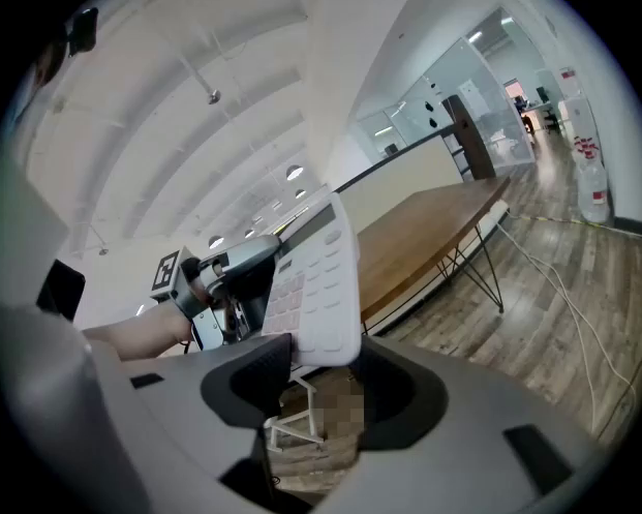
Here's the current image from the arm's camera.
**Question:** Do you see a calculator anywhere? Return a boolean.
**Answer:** True

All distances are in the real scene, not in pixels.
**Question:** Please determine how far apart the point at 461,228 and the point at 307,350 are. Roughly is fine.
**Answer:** About 46 centimetres apart.

